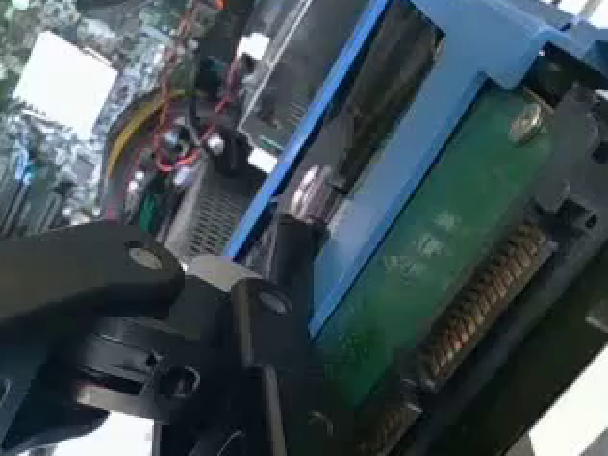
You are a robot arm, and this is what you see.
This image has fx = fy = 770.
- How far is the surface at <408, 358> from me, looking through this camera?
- 11.0 cm
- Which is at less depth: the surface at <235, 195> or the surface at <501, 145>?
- The surface at <501, 145>
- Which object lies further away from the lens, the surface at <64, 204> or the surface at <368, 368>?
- The surface at <64, 204>
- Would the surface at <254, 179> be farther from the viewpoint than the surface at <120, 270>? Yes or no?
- Yes
